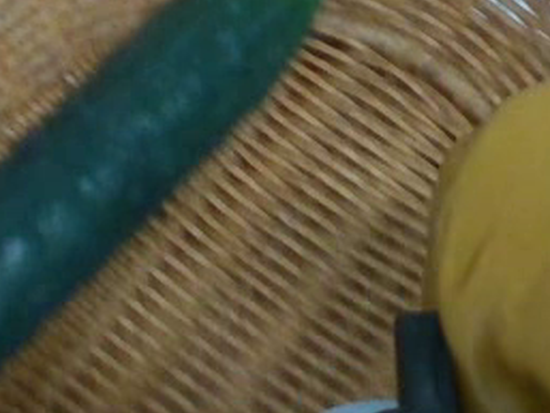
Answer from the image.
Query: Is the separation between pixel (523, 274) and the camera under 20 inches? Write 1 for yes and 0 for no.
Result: 1
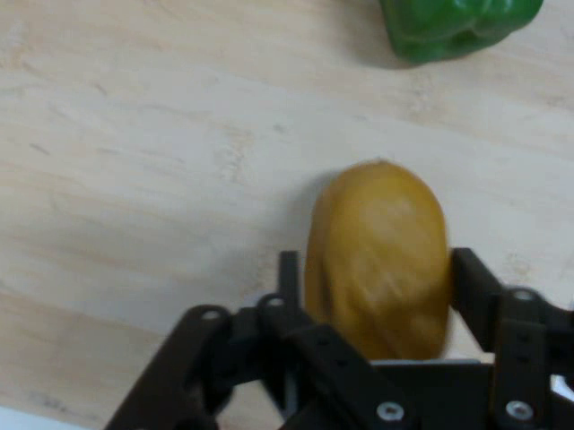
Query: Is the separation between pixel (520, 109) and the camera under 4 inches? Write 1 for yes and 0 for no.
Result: 0
